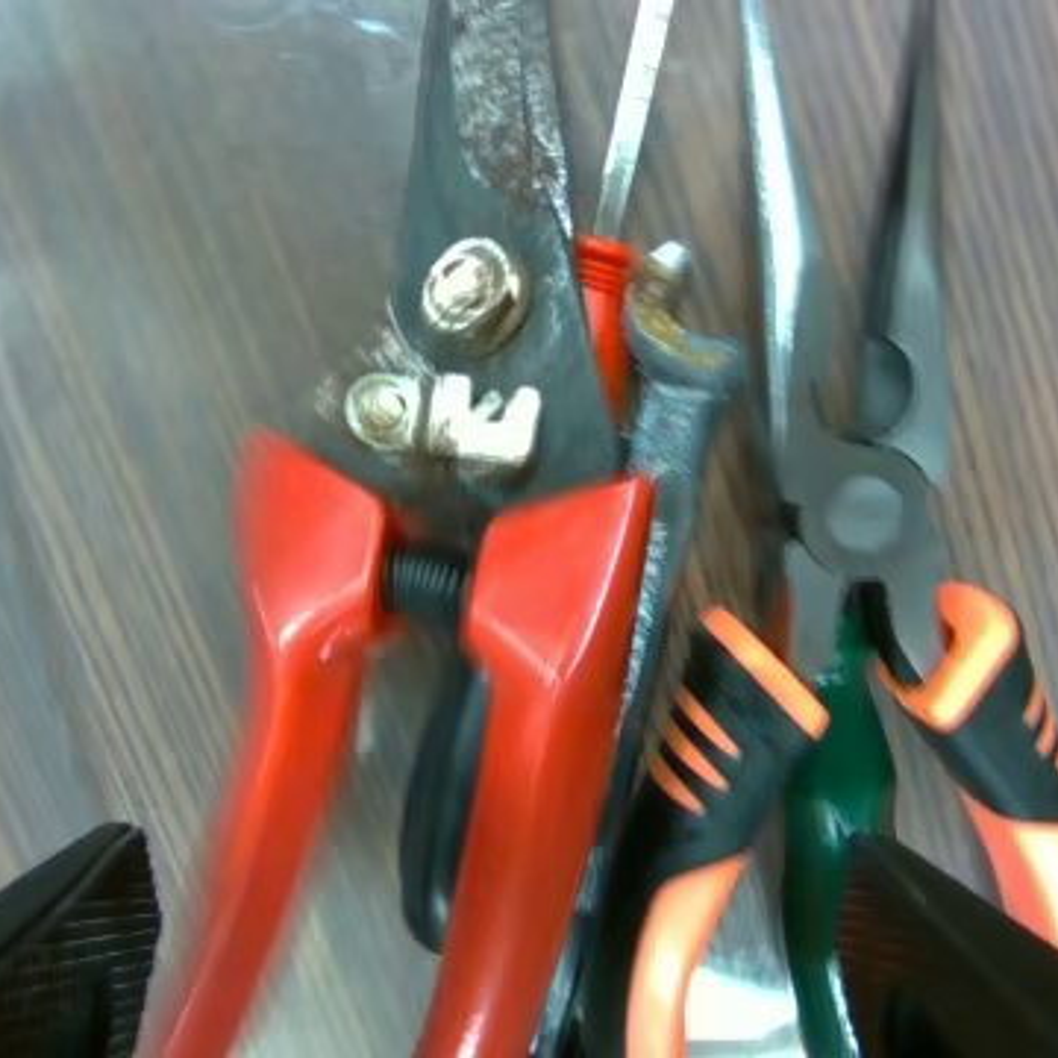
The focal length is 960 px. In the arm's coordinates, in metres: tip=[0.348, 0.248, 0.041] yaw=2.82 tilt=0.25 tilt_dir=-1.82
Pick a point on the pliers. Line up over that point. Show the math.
Pliers: pixel (850, 542)
Going straight down, the gripper lands at: (493, 840)
Offset right in the picture ≈ 0.042 m
Offset up in the picture ≈ 0.030 m
Picture right, in the arm's axes = (cos(yaw), sin(yaw)) = (cos(2.82), sin(2.82)) = (-0.949, 0.316)
Picture up, in the arm's axes = (-sin(yaw), cos(yaw)) = (-0.316, -0.949)
Move = offset right × picture right + offset up × picture up = 0.042 × (-0.949, 0.316) + 0.030 × (-0.316, -0.949) = (-0.049, -0.015) m
Goal = tip + move = (0.348, 0.248) + (-0.049, -0.015) = (0.299, 0.233) m
Length of the move = √((-0.049)² + (-0.015)²) = 0.051 m
Lined up before moving (within 0.02 m)? 0.051 ≥ 0.02, so no
